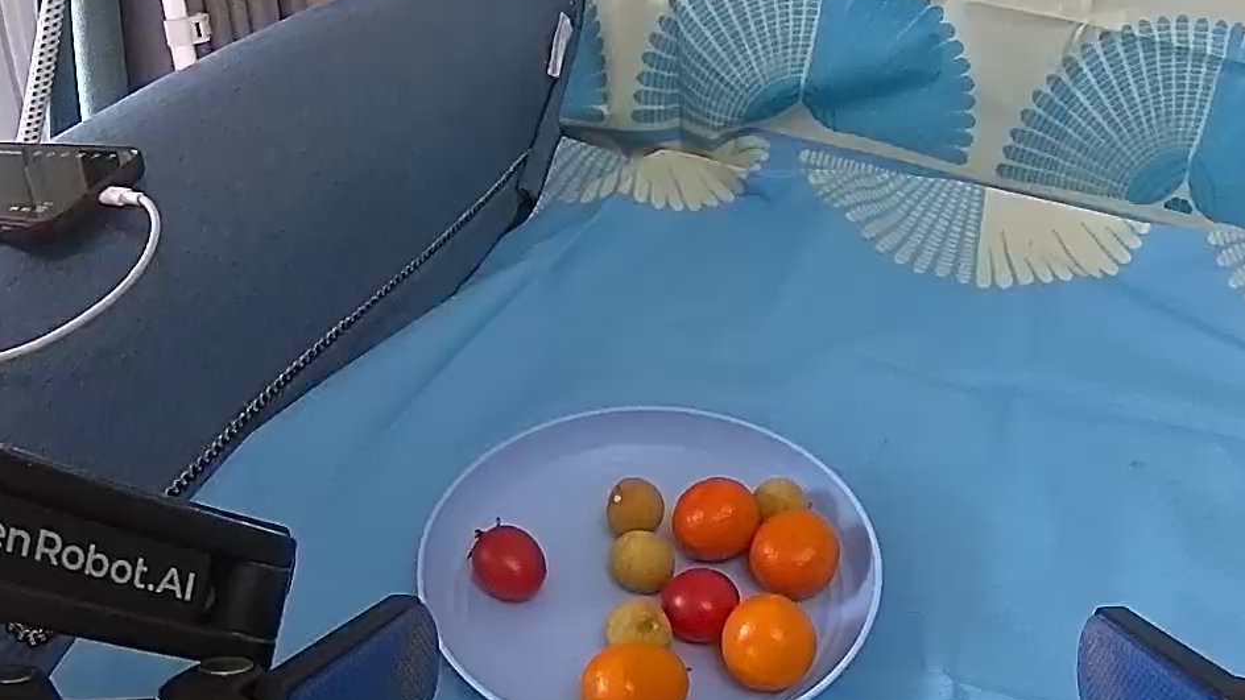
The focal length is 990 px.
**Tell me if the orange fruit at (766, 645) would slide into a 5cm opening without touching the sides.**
Yes.

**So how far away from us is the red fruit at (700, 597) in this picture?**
The camera is 39.0cm from the red fruit at (700, 597).

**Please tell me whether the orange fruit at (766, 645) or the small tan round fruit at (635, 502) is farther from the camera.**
Farther: the small tan round fruit

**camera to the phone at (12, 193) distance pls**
It's about 35.5cm away.

